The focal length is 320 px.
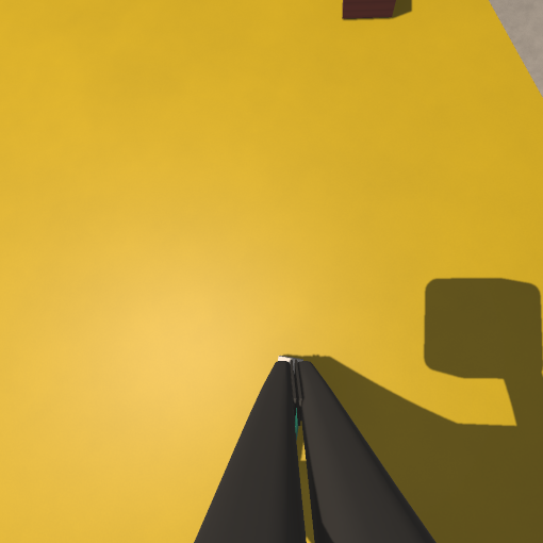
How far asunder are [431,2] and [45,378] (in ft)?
0.985

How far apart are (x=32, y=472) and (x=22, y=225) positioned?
132 millimetres

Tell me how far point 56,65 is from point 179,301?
0.175 meters

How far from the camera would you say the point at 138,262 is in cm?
17.6

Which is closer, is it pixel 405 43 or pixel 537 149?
pixel 537 149

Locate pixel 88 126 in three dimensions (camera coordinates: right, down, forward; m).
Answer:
(-0.109, -0.087, 0.199)

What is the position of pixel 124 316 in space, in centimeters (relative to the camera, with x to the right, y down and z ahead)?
(-7.7, 2.4, 17.1)

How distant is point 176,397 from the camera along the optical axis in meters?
0.159

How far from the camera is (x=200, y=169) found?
18.4 cm

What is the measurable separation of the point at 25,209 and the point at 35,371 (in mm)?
93

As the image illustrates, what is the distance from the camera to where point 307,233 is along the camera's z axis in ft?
0.554

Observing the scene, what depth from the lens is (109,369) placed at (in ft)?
0.544

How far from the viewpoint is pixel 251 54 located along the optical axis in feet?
0.644

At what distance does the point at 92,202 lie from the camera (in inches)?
7.38

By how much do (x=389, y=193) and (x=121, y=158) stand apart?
0.500ft

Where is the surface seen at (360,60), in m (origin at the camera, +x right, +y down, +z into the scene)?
(0.051, -0.121, 0.187)

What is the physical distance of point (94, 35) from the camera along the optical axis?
8.39 inches

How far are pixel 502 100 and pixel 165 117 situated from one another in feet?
0.615

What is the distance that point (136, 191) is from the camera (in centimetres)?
18.6
